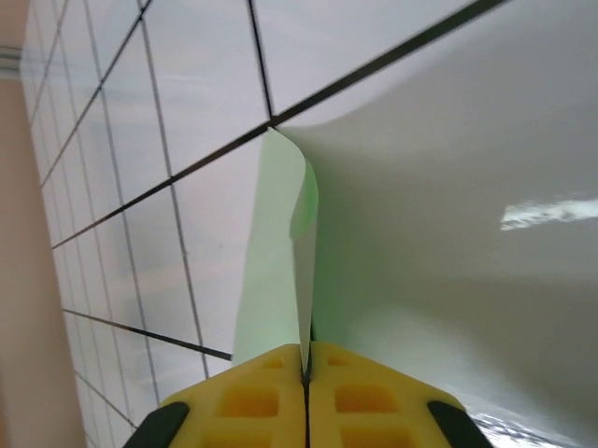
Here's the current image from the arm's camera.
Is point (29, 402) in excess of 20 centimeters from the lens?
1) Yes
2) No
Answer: 1)
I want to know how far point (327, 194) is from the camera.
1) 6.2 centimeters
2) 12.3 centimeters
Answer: 2)
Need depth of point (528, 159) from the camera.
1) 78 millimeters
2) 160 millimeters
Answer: 1)
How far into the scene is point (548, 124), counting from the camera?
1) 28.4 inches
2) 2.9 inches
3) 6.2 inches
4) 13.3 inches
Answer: 2)
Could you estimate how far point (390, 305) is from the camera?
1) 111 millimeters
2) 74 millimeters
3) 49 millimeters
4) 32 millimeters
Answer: 1)
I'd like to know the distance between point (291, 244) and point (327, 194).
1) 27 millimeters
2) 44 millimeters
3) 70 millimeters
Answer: 1)
